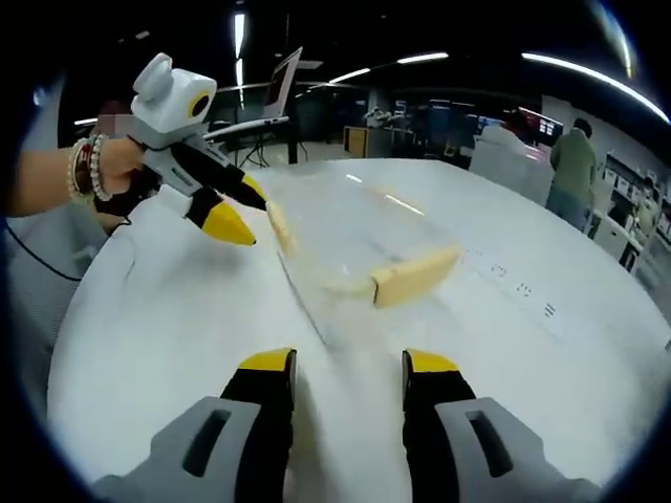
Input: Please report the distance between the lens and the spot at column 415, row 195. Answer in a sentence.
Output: Looking through the camera, the spot at column 415, row 195 is about 42.8 centimetres away.
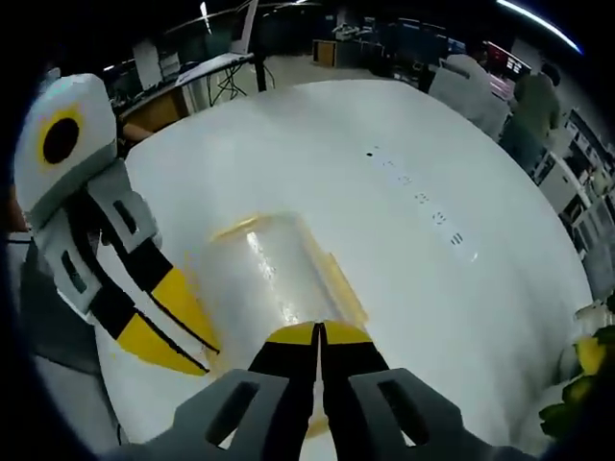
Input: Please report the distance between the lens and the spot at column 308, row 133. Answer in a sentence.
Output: Looking through the camera, the spot at column 308, row 133 is about 38.5 centimetres away.
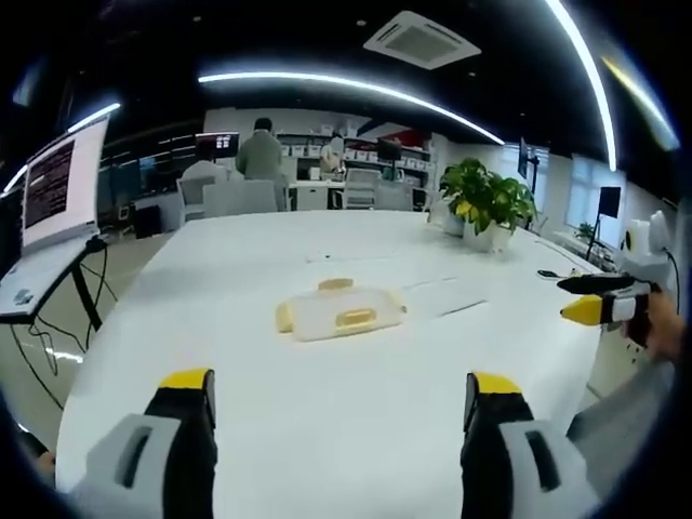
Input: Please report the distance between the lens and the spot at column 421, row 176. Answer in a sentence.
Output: Looking through the camera, the spot at column 421, row 176 is about 608.0 centimetres away.
